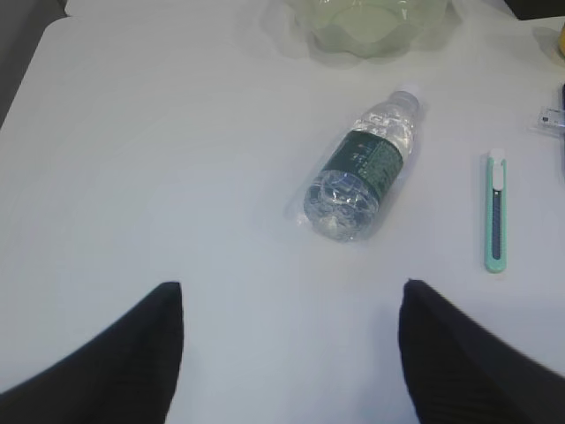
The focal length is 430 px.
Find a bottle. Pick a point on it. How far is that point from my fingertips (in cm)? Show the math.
Where the fingertips would meet: pixel (290, 312), depth ≈ 12.0 cm
Bottle: pixel (346, 193), depth ≈ 34.9 cm
Forward = object depth − fingertip depth = 34.9 − 12.0 = 22.9 cm
Right of the fingertips ≈ 4.9 cm
Down from the fingertips ≈ -3.5 cm
Distance = √(forward² + right² + down²) = √(22.9² + 4.9² + (-3.5)²) = 23.7 cm
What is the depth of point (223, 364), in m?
0.330
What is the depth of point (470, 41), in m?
0.537
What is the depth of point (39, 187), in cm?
45.6
